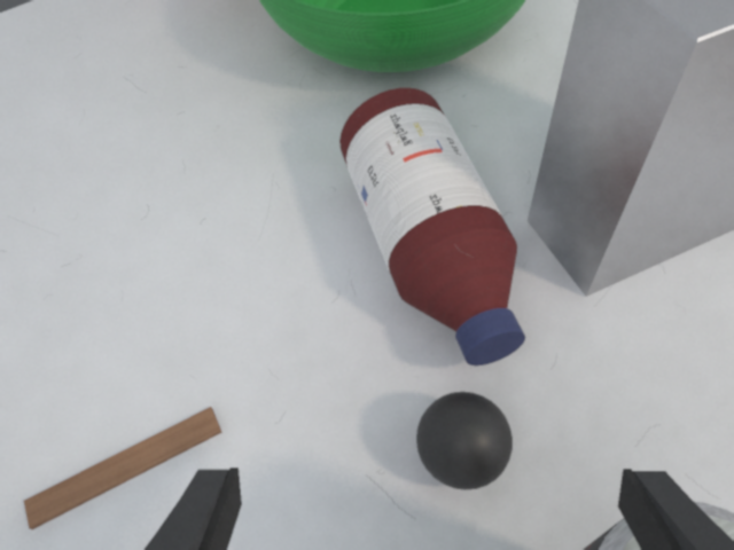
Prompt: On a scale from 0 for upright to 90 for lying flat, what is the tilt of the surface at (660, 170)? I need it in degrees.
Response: 0

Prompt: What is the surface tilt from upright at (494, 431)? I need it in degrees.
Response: 55

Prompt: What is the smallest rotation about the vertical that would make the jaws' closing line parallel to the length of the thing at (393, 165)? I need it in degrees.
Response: 72

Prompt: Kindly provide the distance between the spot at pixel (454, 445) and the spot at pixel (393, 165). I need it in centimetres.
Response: 14.3

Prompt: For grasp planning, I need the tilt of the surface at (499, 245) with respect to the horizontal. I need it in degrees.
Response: 49

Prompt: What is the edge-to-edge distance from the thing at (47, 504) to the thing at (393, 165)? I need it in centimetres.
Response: 11.2

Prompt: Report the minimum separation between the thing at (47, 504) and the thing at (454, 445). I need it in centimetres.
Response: 9.9

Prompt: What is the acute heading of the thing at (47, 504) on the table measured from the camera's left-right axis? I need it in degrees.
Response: 28

